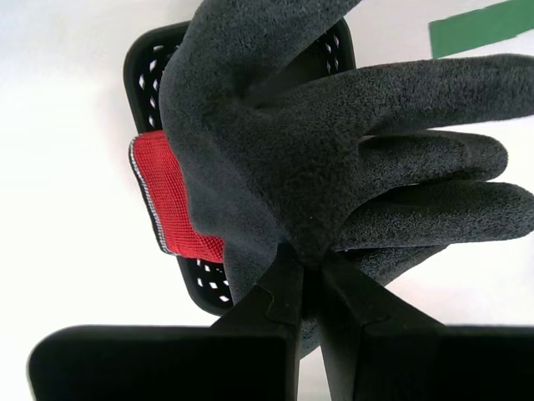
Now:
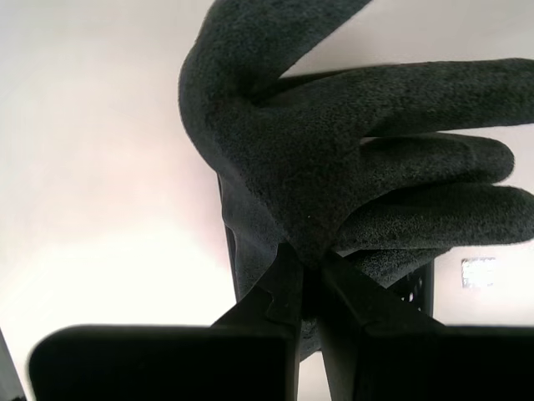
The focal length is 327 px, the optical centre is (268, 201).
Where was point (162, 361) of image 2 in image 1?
on the gripper
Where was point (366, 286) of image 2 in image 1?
on the gripper
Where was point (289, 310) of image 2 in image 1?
on the gripper
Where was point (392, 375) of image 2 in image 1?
on the gripper
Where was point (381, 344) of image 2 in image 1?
on the gripper
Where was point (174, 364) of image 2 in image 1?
on the gripper
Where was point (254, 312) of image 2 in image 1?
on the gripper
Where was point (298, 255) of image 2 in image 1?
on the gripper
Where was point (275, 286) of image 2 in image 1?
on the gripper
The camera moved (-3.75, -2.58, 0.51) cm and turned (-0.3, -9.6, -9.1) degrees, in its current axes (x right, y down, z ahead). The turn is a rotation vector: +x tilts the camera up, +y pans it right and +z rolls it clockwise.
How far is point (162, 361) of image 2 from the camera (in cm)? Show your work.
Same point in image 1: it moves with the camera, so can't triangulate
Estimated depth ≈ 3.4 cm
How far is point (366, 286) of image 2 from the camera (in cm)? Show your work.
Same point in image 1: it moves with the camera, so can't triangulate
Estimated depth ≈ 7.2 cm
